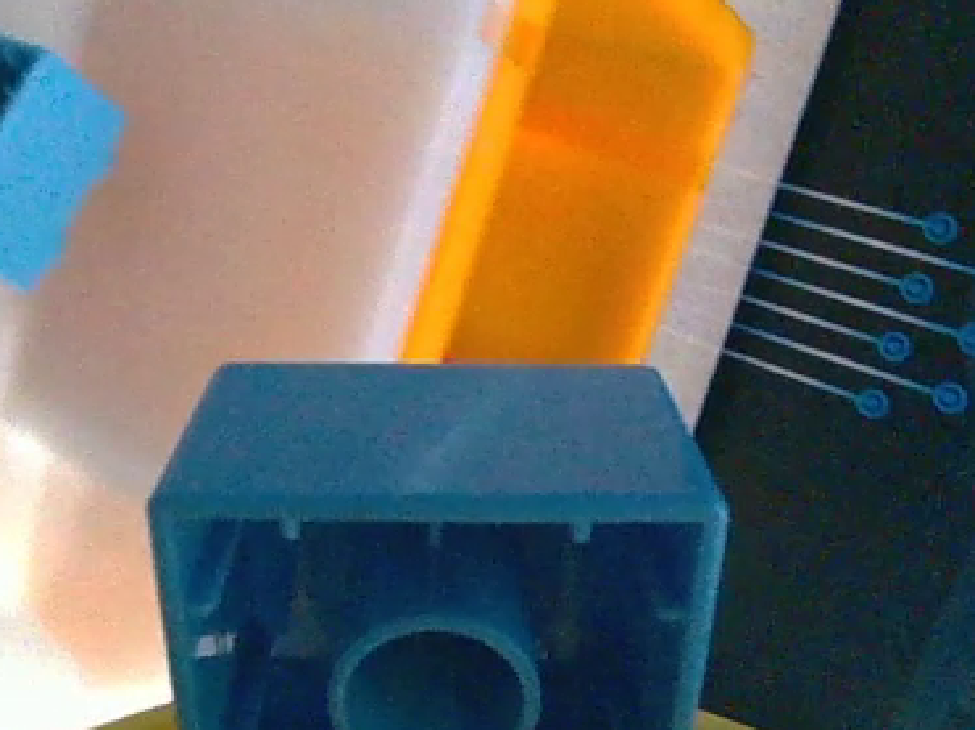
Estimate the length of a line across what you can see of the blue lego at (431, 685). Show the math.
Actual size ≈ 3.3 cm
Edges: (175, 685), (699, 685)
Apparent size = 699 - 175 = 524 px
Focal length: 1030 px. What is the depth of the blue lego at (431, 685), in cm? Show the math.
Depth = focal length * actual size / apparent size = 1030 * 3.3 / 524 = 6.5 cm
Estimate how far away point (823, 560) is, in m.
0.648
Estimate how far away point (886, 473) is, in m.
0.625
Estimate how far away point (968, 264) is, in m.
0.593
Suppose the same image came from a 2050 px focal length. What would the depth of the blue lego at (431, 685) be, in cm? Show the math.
Depth = focal length * actual size / apparent size = 2050 * 3.3 / 524 = 12.9 cm
